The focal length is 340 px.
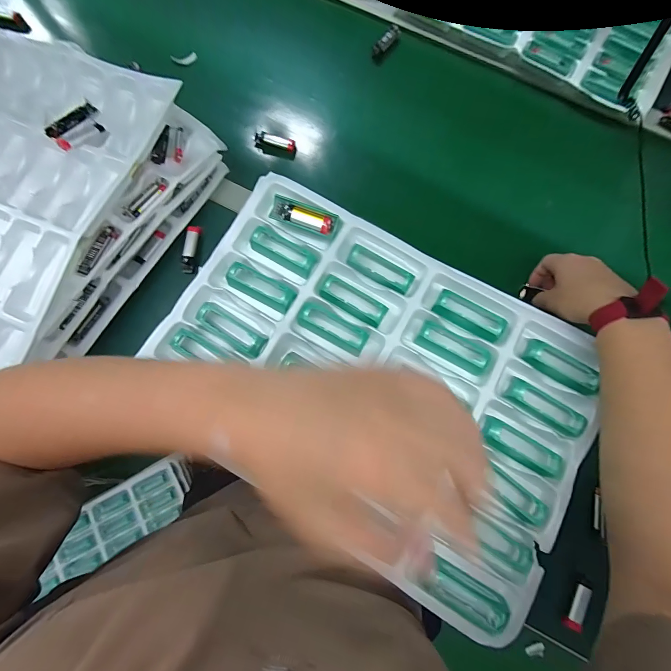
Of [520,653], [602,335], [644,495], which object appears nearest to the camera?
[644,495]

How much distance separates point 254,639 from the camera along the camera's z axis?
0.664ft

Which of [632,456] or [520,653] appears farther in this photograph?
[520,653]

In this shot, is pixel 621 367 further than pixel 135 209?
No

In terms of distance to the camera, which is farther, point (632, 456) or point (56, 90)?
point (56, 90)

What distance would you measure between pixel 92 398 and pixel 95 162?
13.97 inches

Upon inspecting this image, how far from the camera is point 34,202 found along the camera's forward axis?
42.0 cm

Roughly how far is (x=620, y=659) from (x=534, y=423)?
185 millimetres

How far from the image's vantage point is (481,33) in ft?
1.900

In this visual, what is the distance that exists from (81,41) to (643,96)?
144.7 cm

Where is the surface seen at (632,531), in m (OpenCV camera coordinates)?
(0.237, 0.157, 0.270)

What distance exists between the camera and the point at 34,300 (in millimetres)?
405

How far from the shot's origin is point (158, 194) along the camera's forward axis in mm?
446

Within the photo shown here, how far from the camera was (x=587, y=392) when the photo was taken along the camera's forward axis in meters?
0.357

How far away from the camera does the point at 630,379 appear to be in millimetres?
307

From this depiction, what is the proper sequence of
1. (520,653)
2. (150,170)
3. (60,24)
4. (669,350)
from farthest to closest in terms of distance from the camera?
(60,24)
(520,653)
(150,170)
(669,350)

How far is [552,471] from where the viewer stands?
13.29 inches

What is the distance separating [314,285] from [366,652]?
0.313 metres

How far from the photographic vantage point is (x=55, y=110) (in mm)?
444

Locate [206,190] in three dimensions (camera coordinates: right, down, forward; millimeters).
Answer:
(-192, -216, 503)

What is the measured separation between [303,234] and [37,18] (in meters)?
1.207

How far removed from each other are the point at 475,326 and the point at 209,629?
34.1cm

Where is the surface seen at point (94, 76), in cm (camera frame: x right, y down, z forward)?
(-31.8, -34.2, 44.7)
